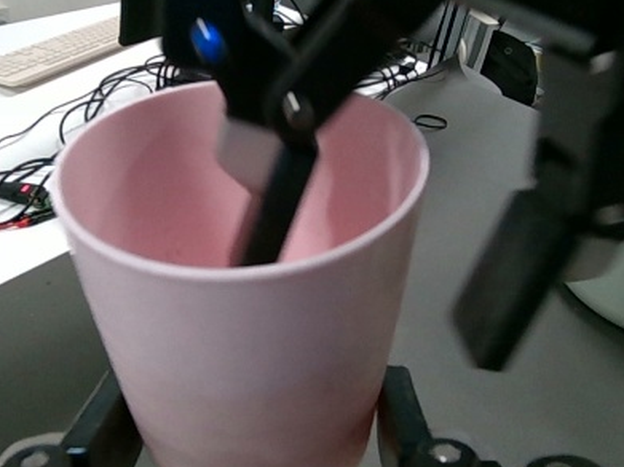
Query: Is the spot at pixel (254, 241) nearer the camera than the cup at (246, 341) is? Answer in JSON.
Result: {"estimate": false}
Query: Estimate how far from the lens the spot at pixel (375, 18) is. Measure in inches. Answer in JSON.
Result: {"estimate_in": 4.2}
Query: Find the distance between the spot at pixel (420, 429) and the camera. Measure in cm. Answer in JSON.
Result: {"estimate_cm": 12.9}
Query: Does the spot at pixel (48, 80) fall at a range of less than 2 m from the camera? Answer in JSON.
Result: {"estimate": true}
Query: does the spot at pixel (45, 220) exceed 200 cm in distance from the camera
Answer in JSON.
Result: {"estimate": false}
